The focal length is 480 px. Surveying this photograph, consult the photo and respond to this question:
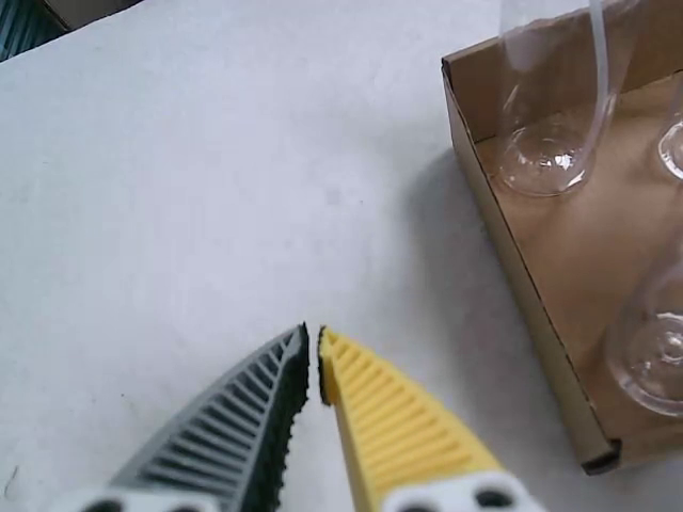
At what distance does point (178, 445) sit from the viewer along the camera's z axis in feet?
0.302

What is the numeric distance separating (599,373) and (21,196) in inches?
11.96

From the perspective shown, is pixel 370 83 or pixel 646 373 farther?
pixel 370 83

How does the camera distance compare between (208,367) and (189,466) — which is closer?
(189,466)

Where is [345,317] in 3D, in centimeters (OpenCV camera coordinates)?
(0.5, 3.0, 21.2)

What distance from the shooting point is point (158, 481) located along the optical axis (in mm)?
84

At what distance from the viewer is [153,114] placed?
0.938 feet

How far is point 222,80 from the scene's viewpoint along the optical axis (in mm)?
286

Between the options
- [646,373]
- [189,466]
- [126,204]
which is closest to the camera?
[189,466]

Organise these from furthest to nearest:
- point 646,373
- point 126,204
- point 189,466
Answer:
point 126,204 > point 646,373 > point 189,466

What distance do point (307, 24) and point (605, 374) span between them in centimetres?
24.1

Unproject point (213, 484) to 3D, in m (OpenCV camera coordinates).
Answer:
(-0.020, 0.040, 0.083)

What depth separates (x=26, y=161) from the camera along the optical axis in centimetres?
29.2

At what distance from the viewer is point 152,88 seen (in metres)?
0.295

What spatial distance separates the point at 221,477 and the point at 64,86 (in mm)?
309

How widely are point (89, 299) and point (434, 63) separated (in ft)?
0.706

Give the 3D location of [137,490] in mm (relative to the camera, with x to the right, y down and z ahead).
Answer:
(-32, 39, 80)

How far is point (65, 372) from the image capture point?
23.0 cm

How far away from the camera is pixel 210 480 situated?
0.085 meters

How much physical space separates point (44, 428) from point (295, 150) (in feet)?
0.576

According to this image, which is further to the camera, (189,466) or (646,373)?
(646,373)

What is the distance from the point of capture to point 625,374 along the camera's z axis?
0.173m

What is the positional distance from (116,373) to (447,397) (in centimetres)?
14.7
